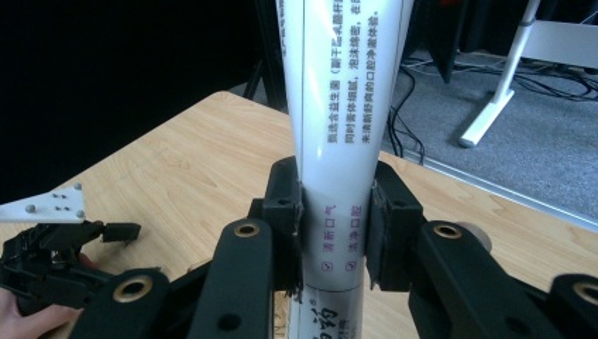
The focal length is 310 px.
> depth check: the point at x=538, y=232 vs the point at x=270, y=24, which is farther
point at x=270, y=24
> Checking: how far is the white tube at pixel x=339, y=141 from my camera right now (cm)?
7.9
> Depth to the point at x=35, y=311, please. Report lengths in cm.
29.9
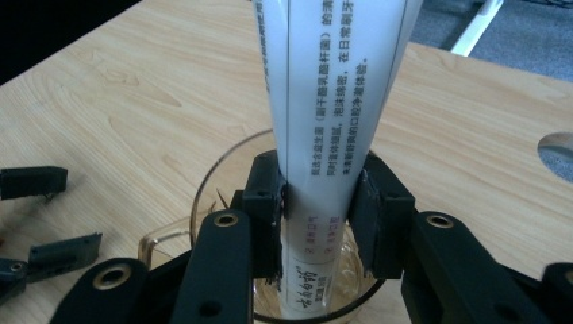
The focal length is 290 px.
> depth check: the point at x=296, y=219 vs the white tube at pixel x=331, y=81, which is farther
point at x=296, y=219
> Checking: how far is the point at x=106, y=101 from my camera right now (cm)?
31.8
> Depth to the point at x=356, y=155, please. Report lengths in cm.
7.9
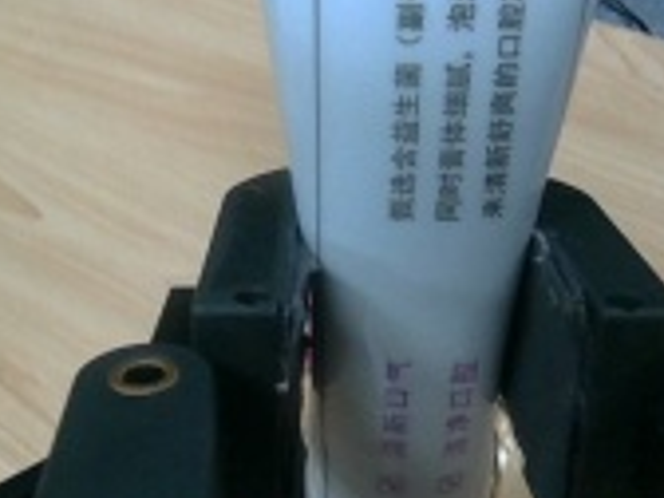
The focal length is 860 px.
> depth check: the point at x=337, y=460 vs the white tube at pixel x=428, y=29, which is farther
point at x=337, y=460
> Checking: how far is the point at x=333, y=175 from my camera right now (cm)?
8.1
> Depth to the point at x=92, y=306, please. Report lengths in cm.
29.6
